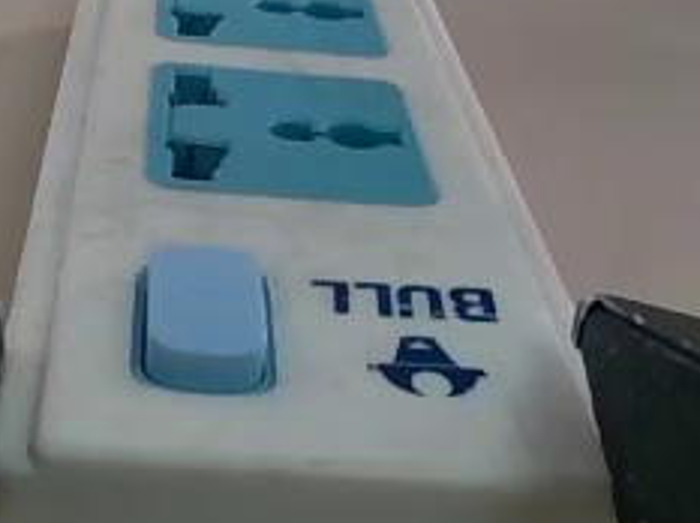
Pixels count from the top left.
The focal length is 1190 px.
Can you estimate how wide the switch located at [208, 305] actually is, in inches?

roughly 0.5 inches

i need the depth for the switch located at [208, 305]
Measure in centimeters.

Close to 10.8 centimeters.

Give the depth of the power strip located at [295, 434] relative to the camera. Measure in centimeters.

Roughly 10.0 centimeters from the viewpoint.

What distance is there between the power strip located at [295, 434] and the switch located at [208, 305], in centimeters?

About 1.5 centimeters apart.

